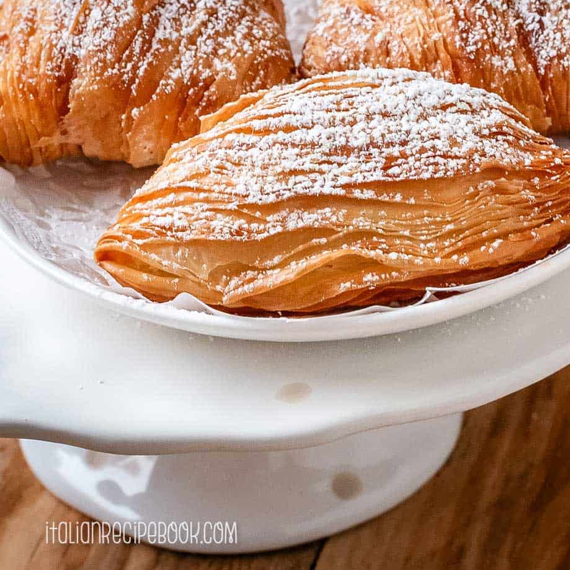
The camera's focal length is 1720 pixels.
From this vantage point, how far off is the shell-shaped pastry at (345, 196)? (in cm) I'd estimate 37.9 cm.
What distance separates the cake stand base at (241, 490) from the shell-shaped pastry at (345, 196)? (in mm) Just about 129 mm.
